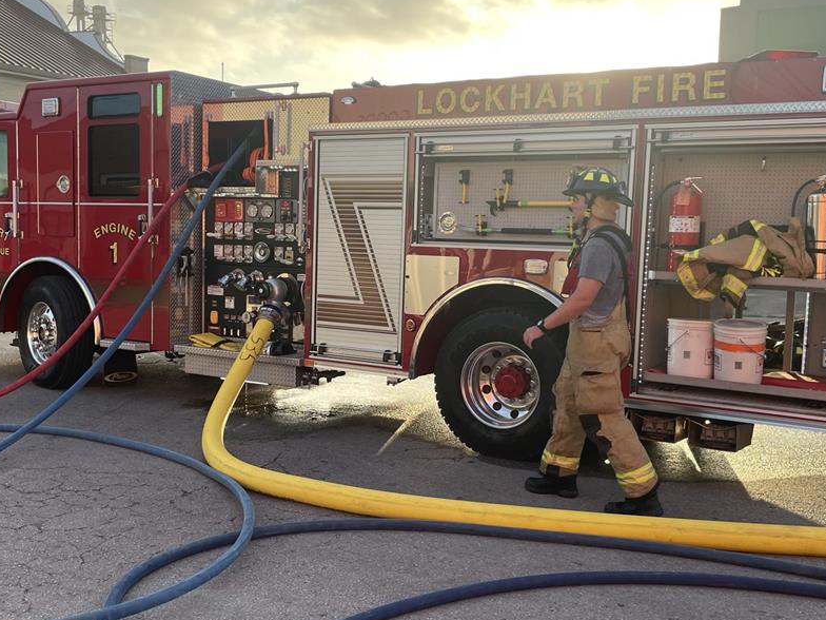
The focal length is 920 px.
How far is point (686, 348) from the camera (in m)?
5.473
